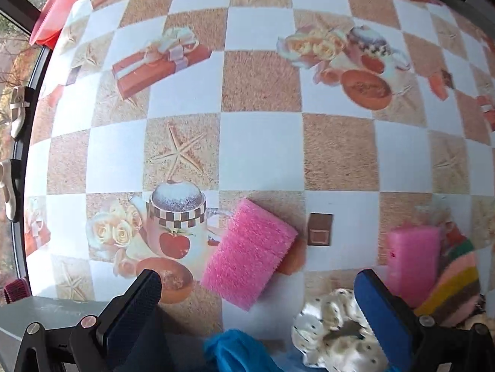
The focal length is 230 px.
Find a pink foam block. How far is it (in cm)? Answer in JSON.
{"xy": [258, 240], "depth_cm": 15.5}
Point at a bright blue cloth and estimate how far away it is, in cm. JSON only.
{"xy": [232, 359], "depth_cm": 12.7}
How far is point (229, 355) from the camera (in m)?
0.128
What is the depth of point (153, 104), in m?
0.173
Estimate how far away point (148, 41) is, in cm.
17.1
